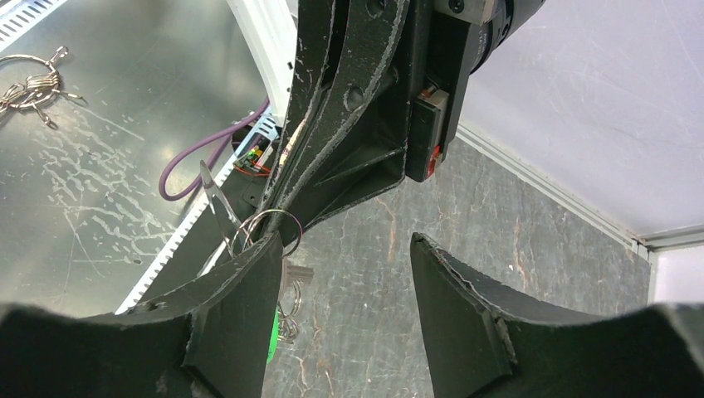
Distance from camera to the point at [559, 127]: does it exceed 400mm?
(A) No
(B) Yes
(B) Yes
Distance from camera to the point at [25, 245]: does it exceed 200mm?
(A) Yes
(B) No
(A) Yes
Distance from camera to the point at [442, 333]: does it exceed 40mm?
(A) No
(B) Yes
(B) Yes
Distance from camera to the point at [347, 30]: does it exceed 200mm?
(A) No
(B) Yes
(A) No
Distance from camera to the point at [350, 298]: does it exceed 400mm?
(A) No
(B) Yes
(B) Yes
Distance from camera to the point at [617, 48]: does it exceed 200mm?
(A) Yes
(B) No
(A) Yes
